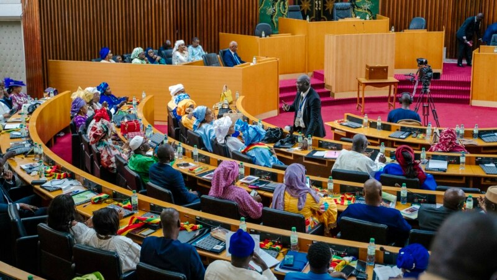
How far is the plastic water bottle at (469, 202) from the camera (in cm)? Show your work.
Edges: (469, 194), (469, 209)
True size ~ 13.4 cm
Size in the image = 209 - 194 = 15 px
Focal length ~ 620 px
Distance from the camera = focal length * true size / size in the image = 620 * 13.4 / 15 = 553.9 cm
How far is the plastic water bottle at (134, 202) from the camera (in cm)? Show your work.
Edges: (134, 190), (134, 212)
True size ~ 20.7 cm
Size in the image = 212 - 190 = 22 px
Distance from the camera = focal length * true size / size in the image = 620 * 20.7 / 22 = 583.4 cm
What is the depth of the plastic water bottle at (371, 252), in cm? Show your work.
Edges: (372, 237), (370, 265)
True size ~ 20.8 cm
Size in the image = sqrt((372 - 370)**2 + (265 - 237)**2) = 28 px
Distance from the camera = focal length * true size / size in the image = 620 * 20.8 / 28 = 460.6 cm
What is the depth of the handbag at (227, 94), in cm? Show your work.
Edges: (226, 84), (226, 102)
True size ~ 32.4 cm
Size in the image = 102 - 84 = 18 px
Distance from the camera = focal length * true size / size in the image = 620 * 32.4 / 18 = 1116.0 cm
